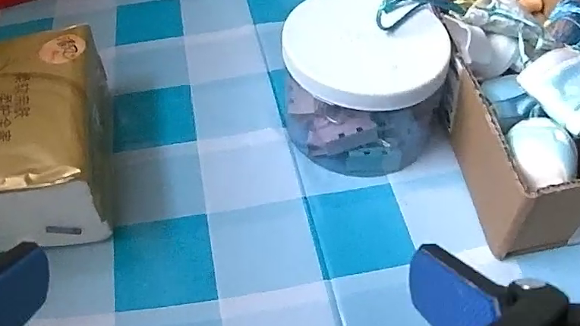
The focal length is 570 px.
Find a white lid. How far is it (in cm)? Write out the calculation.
Position in the image: (334, 45)
Edge pixels: (281, 42), (450, 56)
Apparent size = √((450 - 281)² + (56 - 42)²) = 170 px
Physical size ≈ 9.7 cm
Distance = focal length × physical size / apparent size = 570 × 9.7 / 170 = 32.5 cm
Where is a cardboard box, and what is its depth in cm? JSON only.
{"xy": [473, 127], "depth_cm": 30.0}
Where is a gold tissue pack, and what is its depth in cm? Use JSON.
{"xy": [22, 168], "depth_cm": 27.9}
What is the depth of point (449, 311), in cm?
11.2
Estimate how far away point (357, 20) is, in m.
0.327
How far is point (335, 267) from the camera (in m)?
0.293
